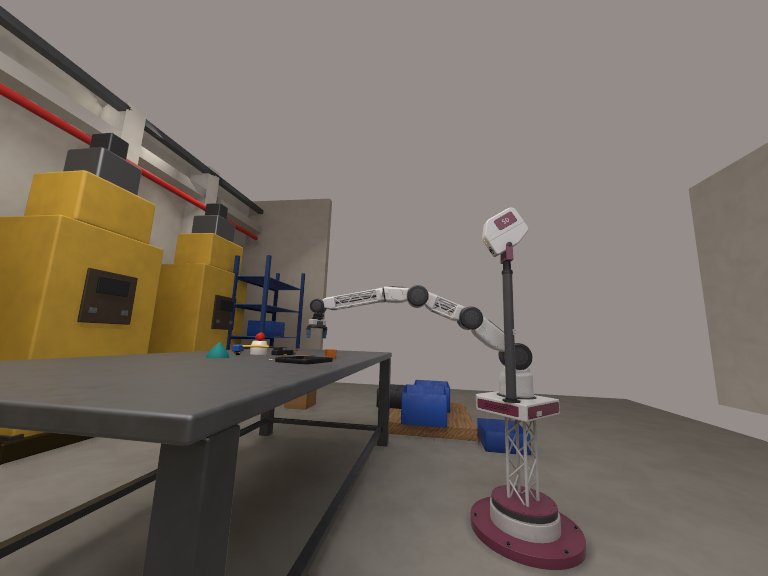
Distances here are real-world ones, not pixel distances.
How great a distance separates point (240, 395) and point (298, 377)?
33.7 cm

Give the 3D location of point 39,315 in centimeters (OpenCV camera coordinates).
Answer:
(-277.5, 22.2, 246.0)

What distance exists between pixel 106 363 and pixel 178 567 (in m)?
1.07

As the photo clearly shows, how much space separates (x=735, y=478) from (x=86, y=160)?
641.1cm

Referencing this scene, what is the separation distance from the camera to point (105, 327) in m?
2.96

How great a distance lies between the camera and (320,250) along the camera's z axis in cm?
720.6

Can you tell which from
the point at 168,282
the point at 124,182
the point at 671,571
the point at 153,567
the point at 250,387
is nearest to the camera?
the point at 153,567

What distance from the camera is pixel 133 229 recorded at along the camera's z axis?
3.28 m

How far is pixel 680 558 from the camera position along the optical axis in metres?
1.47

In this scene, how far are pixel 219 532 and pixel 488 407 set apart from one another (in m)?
1.42

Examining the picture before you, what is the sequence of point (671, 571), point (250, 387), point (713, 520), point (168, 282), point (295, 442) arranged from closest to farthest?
1. point (250, 387)
2. point (671, 571)
3. point (713, 520)
4. point (295, 442)
5. point (168, 282)

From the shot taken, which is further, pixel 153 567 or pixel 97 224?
pixel 97 224

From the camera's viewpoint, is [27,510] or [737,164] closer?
[27,510]

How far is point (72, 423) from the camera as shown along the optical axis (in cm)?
53.8

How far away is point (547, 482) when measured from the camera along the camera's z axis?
2234mm

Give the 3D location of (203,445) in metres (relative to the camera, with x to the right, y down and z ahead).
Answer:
(-0.324, 0.282, 0.548)

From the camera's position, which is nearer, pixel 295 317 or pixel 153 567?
pixel 153 567

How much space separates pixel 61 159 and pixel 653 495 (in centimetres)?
679.1

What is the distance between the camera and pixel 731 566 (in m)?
1.43

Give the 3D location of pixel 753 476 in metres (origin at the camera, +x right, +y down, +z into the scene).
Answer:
(2.983, 1.522, 2.466)

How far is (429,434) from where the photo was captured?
3.18 meters

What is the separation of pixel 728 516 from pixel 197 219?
626.6cm

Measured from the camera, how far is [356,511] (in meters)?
1.78
